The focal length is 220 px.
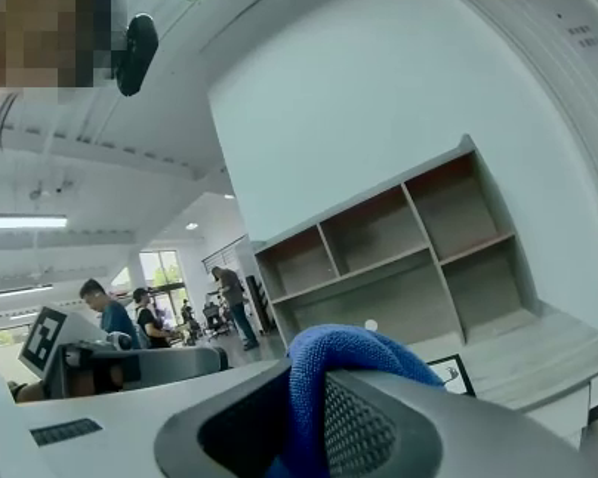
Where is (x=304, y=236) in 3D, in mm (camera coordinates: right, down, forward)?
(20, -12, 882)

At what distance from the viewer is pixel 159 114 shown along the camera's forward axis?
1.746 meters

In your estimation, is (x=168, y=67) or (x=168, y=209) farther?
(x=168, y=209)

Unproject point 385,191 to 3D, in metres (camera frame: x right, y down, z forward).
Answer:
(0.281, -0.155, 0.691)

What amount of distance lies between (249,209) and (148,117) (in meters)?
1.618

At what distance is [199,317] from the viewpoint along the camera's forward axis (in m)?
3.686

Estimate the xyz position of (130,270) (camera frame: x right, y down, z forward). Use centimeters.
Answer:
(-296.1, 53.3, 341.5)

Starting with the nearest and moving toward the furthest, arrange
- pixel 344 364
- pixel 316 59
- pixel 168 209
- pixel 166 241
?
pixel 344 364
pixel 316 59
pixel 168 209
pixel 166 241

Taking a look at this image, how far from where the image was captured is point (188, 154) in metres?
2.444

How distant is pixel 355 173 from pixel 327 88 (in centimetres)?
44.8

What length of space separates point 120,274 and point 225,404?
15.968ft

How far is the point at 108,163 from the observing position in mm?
1747

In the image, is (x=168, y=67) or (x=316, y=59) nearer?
(x=316, y=59)

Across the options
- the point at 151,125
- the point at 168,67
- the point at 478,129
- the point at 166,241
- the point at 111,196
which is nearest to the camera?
the point at 478,129

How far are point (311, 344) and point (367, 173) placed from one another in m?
0.853

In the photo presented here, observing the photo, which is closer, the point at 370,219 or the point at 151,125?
the point at 370,219

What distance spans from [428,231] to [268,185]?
2.391 feet

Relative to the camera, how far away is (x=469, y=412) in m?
0.045

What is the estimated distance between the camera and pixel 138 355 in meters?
0.132

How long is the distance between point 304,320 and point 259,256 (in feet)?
1.131

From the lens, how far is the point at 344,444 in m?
0.071

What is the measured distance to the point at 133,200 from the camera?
8.749ft

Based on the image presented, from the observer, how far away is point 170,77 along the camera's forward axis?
1464 millimetres
